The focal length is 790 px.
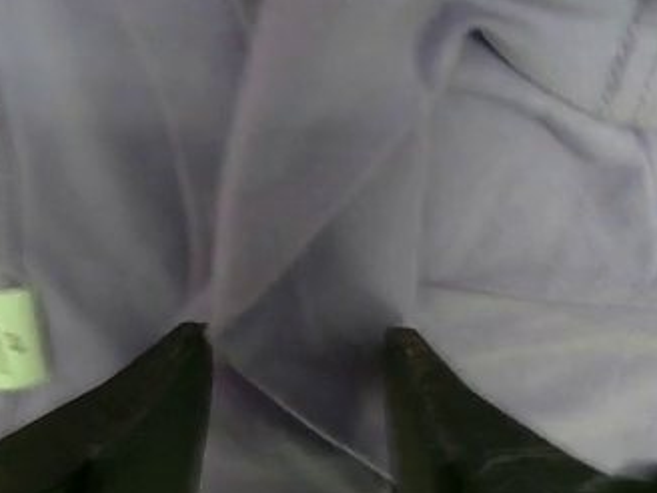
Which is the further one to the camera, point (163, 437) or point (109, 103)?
point (109, 103)

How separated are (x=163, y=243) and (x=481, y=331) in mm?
71

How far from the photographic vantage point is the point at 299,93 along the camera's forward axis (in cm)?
14.3

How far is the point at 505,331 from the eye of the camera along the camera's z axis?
0.172 m

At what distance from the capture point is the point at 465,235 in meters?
0.162

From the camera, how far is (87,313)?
0.169 metres

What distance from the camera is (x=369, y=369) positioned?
0.562ft

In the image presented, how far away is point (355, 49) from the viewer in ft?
0.458

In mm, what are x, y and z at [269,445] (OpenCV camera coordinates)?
(-14, 47, 185)

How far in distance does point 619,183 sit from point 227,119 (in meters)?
0.079

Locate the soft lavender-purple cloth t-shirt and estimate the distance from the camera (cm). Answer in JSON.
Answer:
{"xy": [541, 69], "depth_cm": 14.5}

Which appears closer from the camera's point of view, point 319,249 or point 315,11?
point 315,11

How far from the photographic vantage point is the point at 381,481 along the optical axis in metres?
0.184

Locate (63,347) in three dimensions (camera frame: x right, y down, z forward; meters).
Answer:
(-0.057, 0.022, 0.167)

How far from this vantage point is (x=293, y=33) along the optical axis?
139 mm

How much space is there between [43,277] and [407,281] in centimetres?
7.7

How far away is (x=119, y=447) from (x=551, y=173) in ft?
0.343

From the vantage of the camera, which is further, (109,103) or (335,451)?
(335,451)
